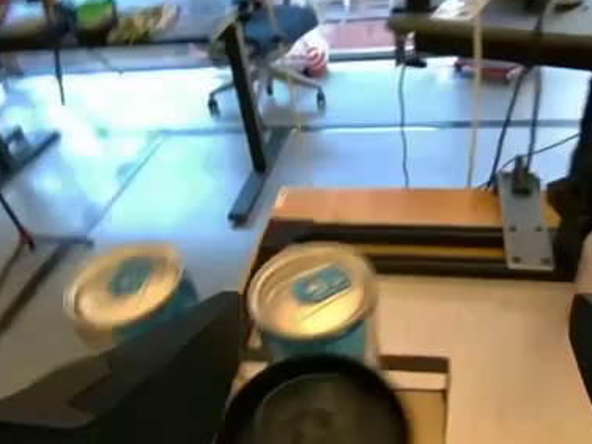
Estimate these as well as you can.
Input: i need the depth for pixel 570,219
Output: Roughly 50.8 centimetres.
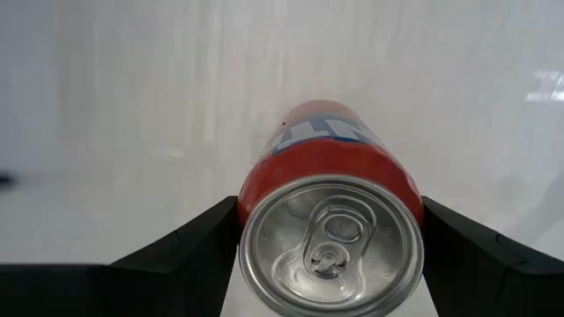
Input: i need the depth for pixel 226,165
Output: Roughly 25.8 centimetres.
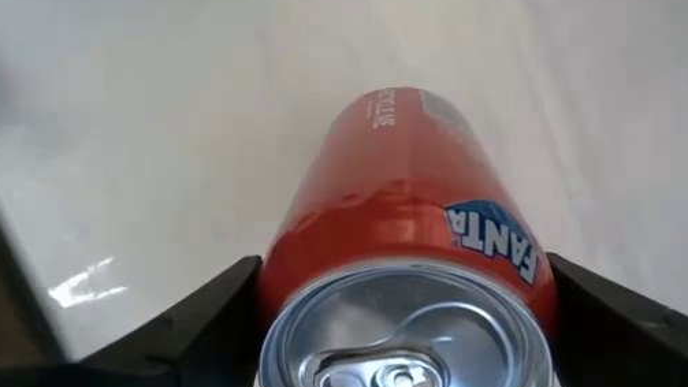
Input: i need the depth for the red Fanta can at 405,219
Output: Roughly 7.0 centimetres.
